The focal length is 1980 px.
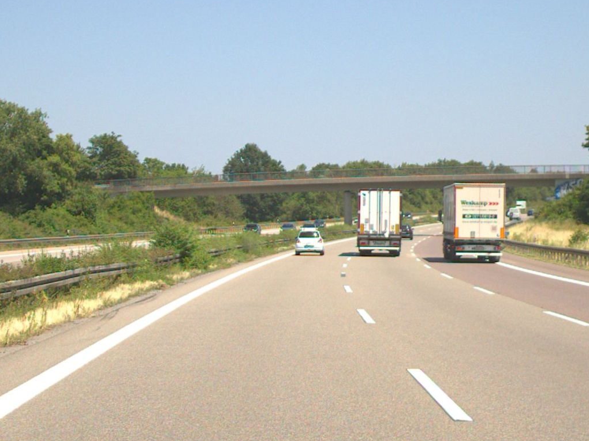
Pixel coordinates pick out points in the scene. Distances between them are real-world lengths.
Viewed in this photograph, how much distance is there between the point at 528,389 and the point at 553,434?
4.47 m

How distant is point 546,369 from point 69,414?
7.69 meters

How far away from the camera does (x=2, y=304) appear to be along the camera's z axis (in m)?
30.7

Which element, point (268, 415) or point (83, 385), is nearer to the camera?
point (268, 415)

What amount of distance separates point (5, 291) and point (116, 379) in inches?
438

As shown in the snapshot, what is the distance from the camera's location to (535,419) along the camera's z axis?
54.1 ft

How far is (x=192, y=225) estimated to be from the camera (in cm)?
7704

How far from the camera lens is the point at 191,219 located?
3052 inches

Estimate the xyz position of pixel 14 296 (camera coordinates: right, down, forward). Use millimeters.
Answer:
(-4429, 1196, 31229)

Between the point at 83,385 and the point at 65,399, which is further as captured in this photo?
the point at 83,385

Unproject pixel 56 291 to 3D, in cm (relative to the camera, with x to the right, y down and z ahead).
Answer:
(-459, 135, 3810)

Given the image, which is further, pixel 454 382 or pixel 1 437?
pixel 454 382

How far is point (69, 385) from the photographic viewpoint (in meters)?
19.9

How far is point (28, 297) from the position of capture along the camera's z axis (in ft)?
114

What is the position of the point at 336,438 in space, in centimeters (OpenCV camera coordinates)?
(31, 163, 1479)

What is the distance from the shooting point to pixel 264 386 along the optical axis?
1984cm

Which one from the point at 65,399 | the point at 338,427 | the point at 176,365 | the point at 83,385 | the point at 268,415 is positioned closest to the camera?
the point at 338,427

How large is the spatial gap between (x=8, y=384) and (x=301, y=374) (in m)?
3.34

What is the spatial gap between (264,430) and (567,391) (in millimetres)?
5394

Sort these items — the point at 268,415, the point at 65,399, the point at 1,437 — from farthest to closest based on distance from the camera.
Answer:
the point at 65,399 → the point at 268,415 → the point at 1,437

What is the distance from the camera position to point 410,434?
1512 centimetres

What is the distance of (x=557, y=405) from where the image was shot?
17956 mm

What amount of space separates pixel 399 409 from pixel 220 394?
227cm
